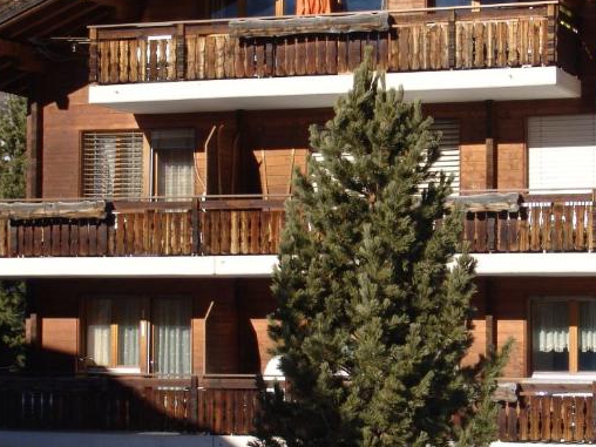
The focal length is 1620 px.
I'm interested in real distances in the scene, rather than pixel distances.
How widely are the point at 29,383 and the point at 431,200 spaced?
31.0 ft

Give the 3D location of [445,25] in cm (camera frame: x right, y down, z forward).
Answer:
(207, -280, 2279)

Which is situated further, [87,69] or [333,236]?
[87,69]

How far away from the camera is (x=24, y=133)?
3105 centimetres

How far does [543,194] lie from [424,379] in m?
6.38

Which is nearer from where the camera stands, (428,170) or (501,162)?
(428,170)

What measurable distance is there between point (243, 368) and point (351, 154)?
28.2ft

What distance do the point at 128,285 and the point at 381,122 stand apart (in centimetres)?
934

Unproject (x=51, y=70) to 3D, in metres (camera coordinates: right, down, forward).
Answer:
(-3.95, -2.44, 26.36)

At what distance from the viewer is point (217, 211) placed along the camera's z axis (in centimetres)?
2345

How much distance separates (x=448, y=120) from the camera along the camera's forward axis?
78.3ft

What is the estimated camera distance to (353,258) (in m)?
16.7

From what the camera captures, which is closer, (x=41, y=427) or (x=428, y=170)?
(x=428, y=170)

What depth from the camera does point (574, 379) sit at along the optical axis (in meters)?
22.7

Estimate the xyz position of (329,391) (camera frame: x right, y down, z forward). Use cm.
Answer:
(31, 170, 1643)

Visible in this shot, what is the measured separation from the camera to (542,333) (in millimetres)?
23126

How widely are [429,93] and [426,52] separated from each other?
0.63m

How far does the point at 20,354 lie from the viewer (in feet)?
99.5

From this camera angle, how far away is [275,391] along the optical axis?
17.2 metres

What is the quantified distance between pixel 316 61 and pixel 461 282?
25.2 feet

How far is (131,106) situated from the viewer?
81.5 feet
